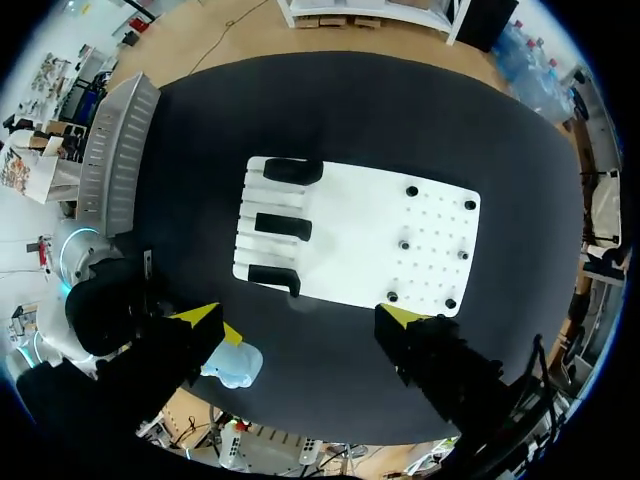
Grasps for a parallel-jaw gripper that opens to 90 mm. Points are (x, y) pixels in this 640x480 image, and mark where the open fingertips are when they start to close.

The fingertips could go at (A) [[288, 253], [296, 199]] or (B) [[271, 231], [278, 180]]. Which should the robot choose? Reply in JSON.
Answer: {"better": "A", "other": "blocked"}

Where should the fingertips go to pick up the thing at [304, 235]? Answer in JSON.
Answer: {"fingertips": [[284, 244], [290, 206]]}

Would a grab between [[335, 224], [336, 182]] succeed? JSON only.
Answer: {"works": false, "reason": "finger_hits_object"}

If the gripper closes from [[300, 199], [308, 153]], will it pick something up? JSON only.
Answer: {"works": true}

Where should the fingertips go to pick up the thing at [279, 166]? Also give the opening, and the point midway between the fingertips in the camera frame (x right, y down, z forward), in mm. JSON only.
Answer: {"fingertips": [[292, 194], [300, 154]], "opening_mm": 48, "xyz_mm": [-12, -66, 229]}

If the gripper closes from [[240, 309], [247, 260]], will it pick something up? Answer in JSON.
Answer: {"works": false, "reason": "slips"}

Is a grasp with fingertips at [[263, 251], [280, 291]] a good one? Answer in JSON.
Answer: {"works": true}

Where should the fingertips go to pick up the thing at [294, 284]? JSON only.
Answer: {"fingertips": [[277, 291], [281, 257]]}

